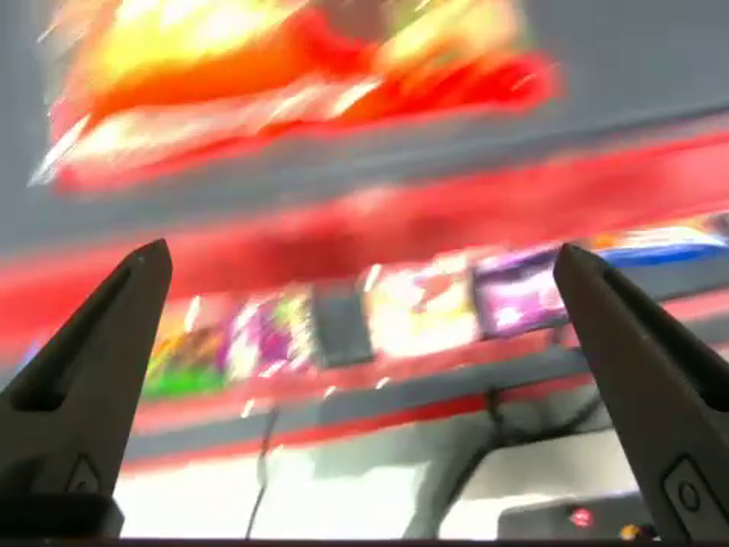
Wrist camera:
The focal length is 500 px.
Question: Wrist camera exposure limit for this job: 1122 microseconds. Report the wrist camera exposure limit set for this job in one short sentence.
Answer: The wrist camera exposure limit is 1122 microseconds.

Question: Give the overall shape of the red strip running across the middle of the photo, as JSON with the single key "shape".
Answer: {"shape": "long straight band"}

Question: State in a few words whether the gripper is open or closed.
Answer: Open

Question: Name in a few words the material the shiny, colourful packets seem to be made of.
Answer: Shiny plastic film

Question: how far between the spot seen at (298, 76) and the surface at (31, 224)
[cm] Just the number.
Answer: 10.9

